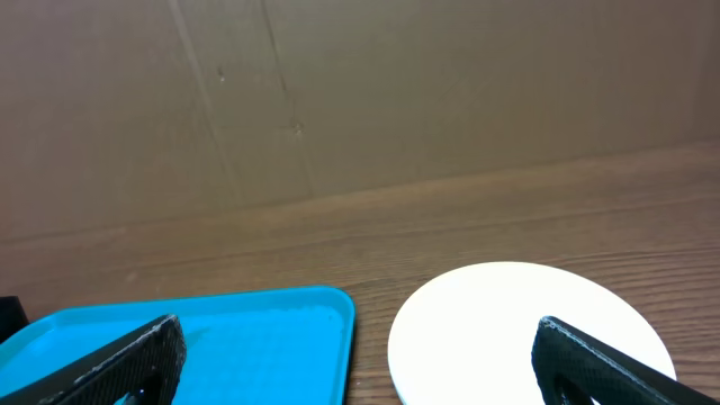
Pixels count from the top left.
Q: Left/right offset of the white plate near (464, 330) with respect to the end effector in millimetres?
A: right 91
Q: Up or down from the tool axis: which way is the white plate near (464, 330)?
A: down
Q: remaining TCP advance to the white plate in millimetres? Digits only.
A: 168
